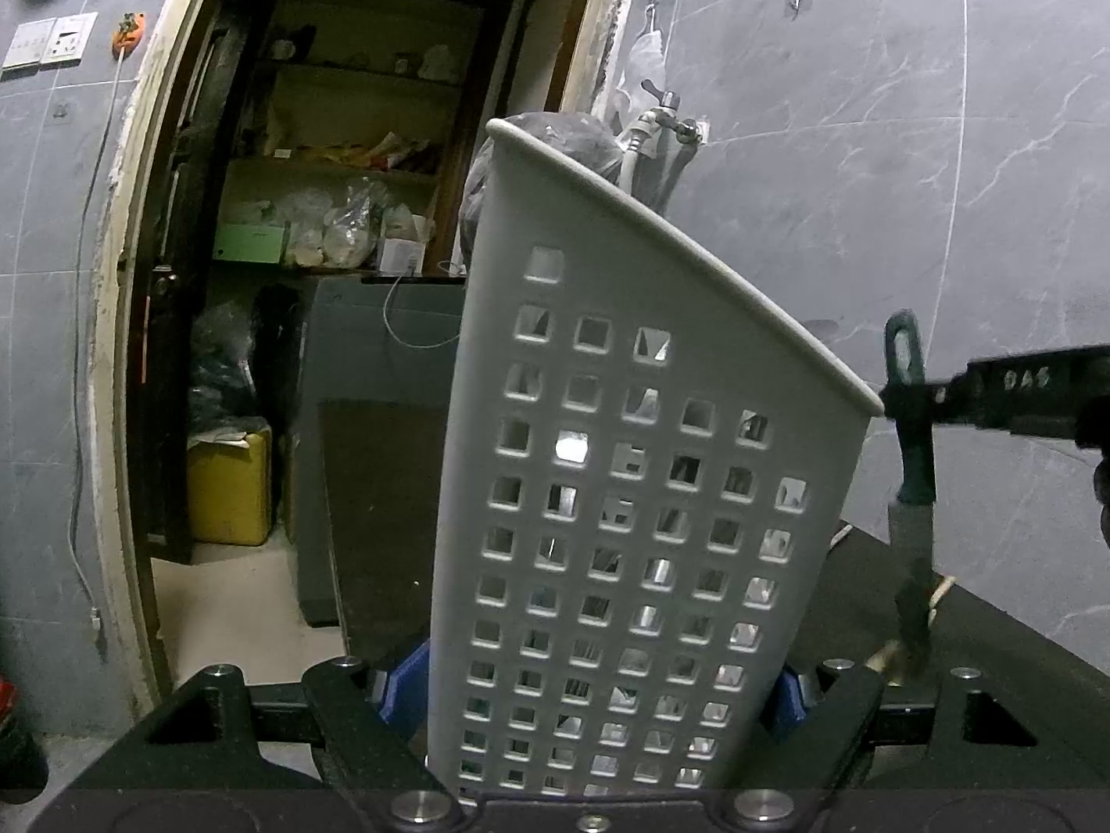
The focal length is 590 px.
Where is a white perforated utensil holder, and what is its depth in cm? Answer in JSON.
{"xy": [654, 442], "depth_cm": 9.6}
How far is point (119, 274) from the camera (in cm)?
62.7
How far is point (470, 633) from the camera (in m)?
0.108
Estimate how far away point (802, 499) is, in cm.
10.0
